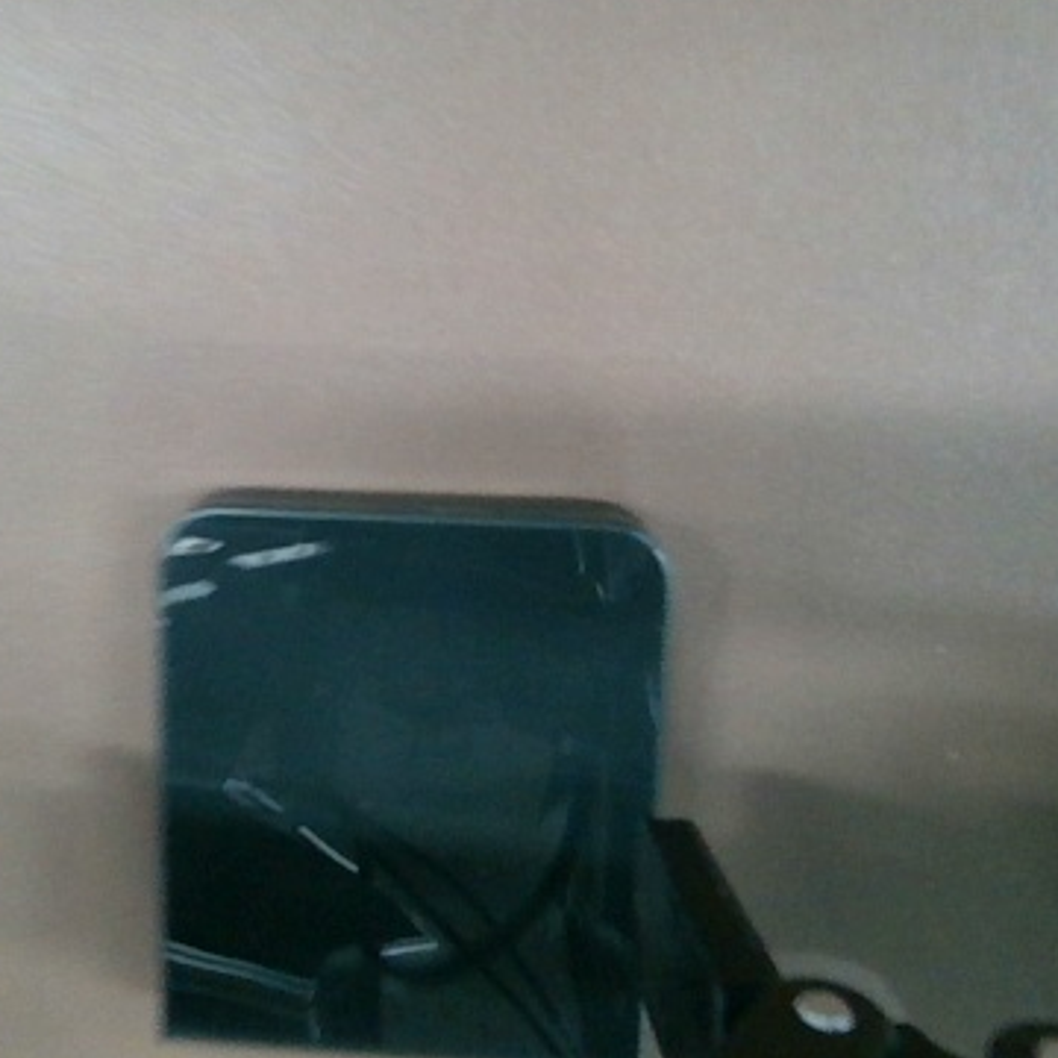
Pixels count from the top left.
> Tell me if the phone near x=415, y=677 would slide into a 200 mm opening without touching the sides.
yes
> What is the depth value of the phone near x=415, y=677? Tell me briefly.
The phone near x=415, y=677 sits 6.6 in from the camera.
